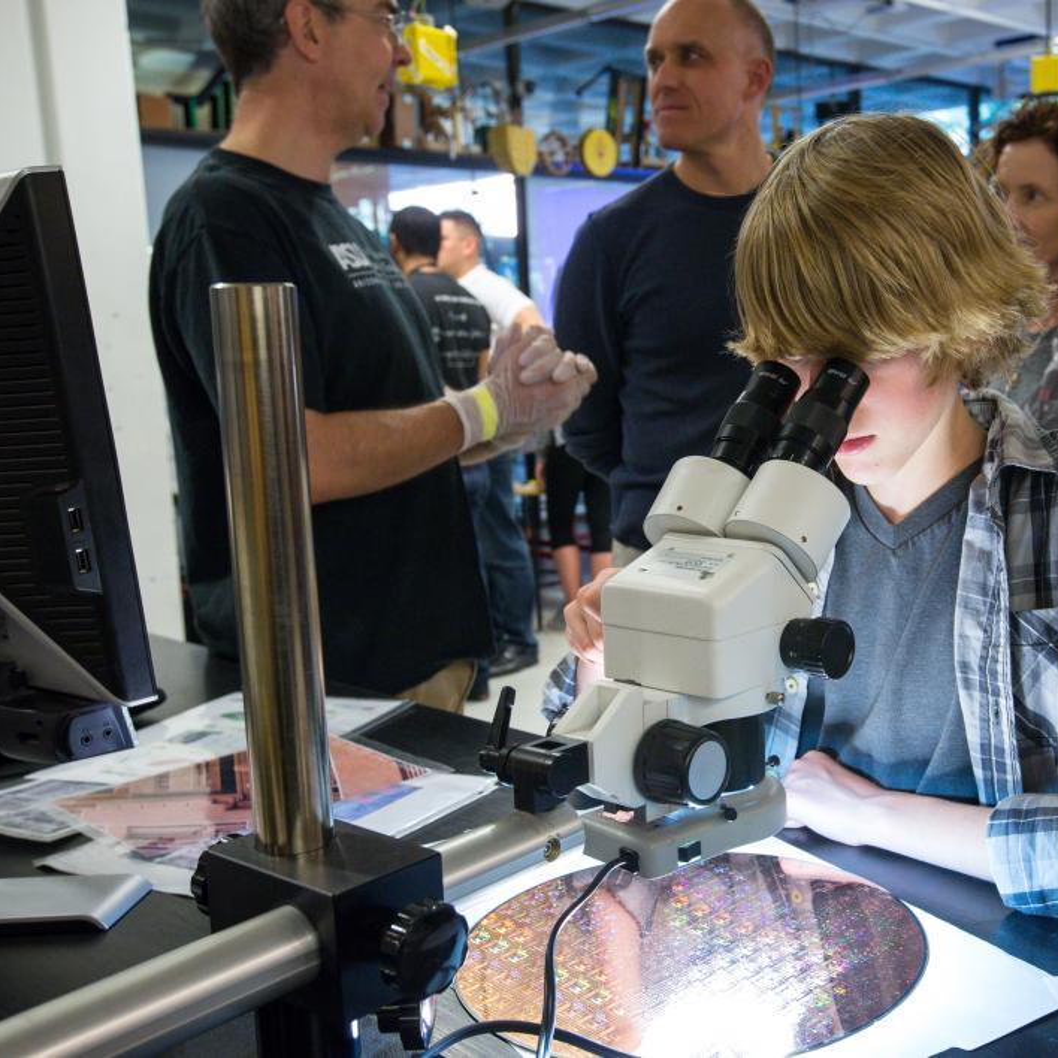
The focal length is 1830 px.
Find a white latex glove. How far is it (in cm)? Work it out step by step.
Position in the image: (522, 390)
Edges: (463, 438), (573, 353)
Span in the image = √((573 - 463)² + (438 - 353)²) = 139 px
Real span ≈ 15.8 cm
Distance = focal length · real span / span in the image = 1830 · 15.8 / 139 = 208.0 cm
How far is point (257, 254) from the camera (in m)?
1.925
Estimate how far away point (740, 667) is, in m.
1.052
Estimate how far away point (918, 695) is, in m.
1.513
